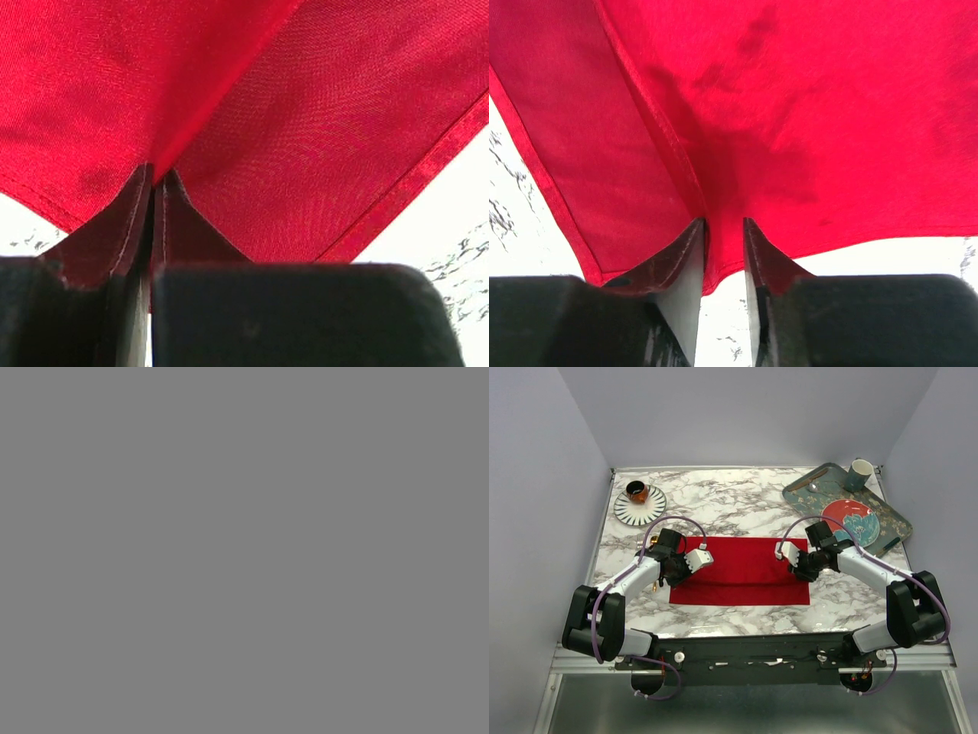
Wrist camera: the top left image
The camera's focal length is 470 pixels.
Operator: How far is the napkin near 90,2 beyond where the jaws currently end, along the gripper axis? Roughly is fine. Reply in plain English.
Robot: Depth-wise, along the approach, the napkin near 90,2 lies in front of the fingers by 0.03 metres.
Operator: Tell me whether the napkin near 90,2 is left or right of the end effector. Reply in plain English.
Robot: From the hand's current position, the napkin near 90,2 is to the left.
